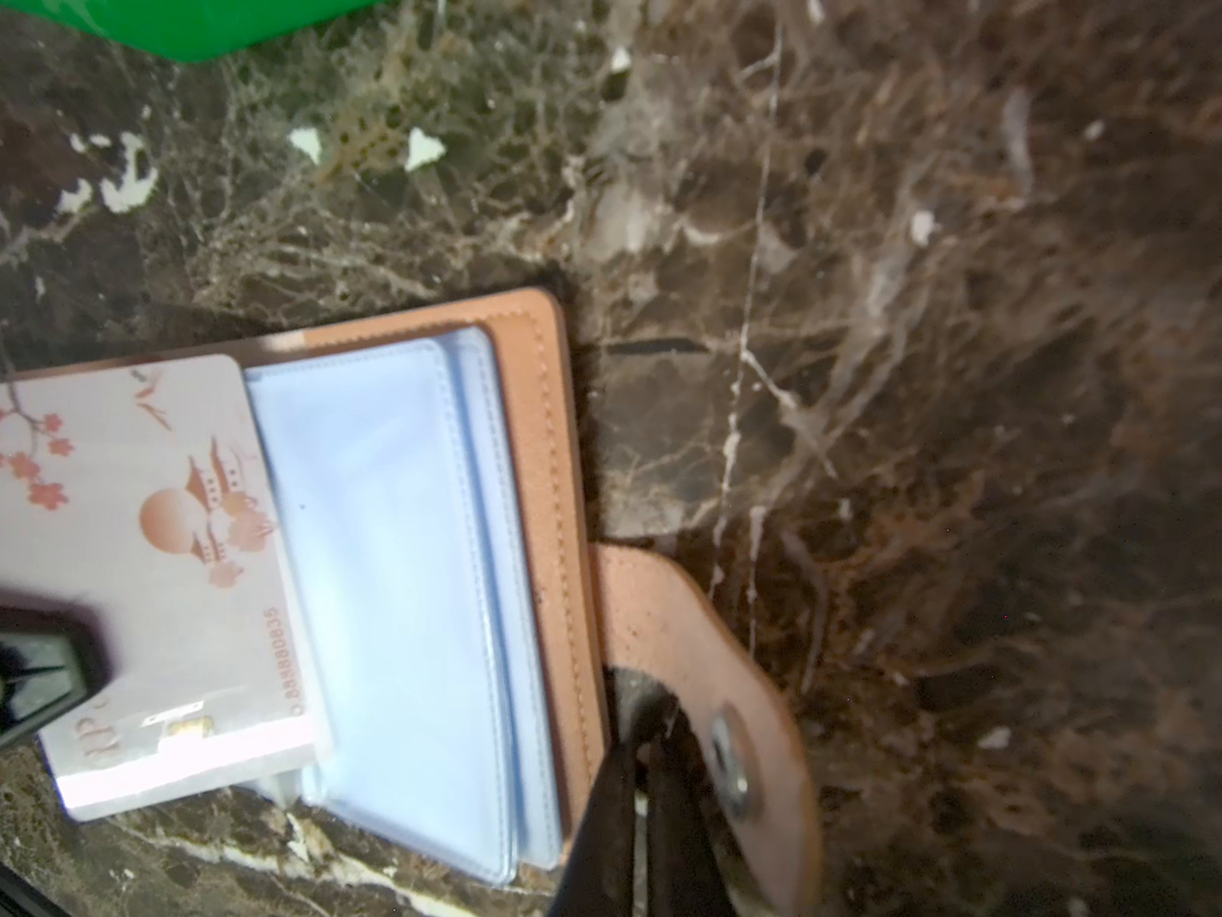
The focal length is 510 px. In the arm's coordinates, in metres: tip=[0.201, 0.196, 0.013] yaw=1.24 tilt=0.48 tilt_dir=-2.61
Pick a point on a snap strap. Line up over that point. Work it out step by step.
Snap strap: at (703, 673)
Spot straight below the gripper: (638, 758)
Offset right in the picture ≈ 0.013 m
Offset up in the picture ≈ 0.021 m
Picture right, in the arm's axes = (cos(yaw), sin(yaw)) = (cos(1.24), sin(1.24)) = (0.325, 0.946)
Picture up, in the arm's axes = (-sin(yaw), cos(yaw)) = (-0.946, 0.325)
Move = offset right × picture right + offset up × picture up = 0.013 × (0.325, 0.946) + 0.021 × (-0.946, 0.325) = (-0.016, 0.019) m
Target = tip + move = (0.201, 0.196) + (-0.016, 0.019) = (0.185, 0.215) m
Length of the move = √((-0.016)² + 0.019²) = 0.025 m
Lined up to begin with (within 0.02 m)? 0.025 ≥ 0.02, so no
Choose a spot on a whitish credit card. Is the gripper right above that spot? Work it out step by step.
Whitish credit card: at (132, 554)
Spot straight below the gripper: (638, 758)
Offset right in the picture ≈ -0.099 m
Offset up in the picture ≈ 0.034 m
Picture right, in the arm's axes = (cos(yaw), sin(yaw)) = (cos(1.24), sin(1.24)) = (0.325, 0.946)
Picture up, in the arm's axes = (-sin(yaw), cos(yaw)) = (-0.946, 0.325)
Move = offset right × picture right + offset up × picture up = -0.099 × (0.325, 0.946) + 0.034 × (-0.946, 0.325) = (-0.064, -0.083) m
Target = tip + move = (0.201, 0.196) + (-0.064, -0.083) = (0.137, 0.113) m
Length of the move = √((-0.064)² + (-0.083)²) = 0.105 m
Lined up (within 0.02 m)? 0.105 ≥ 0.02, so no
